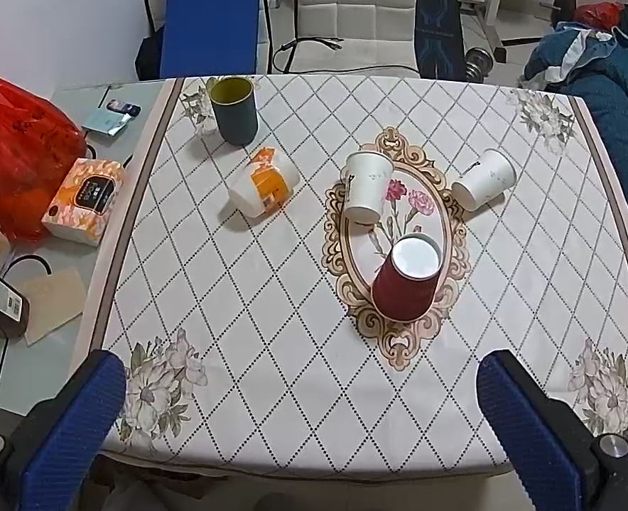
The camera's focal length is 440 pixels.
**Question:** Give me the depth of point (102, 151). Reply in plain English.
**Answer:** The range from the camera to point (102, 151) is 74 centimeters.

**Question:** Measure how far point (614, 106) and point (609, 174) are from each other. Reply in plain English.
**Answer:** The real-world distance between point (614, 106) and point (609, 174) is approximately 97 centimeters.

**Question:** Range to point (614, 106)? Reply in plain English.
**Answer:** Point (614, 106) has a depth from the camera of 132 centimeters.

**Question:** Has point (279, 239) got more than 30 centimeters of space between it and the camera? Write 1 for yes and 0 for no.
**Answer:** 1

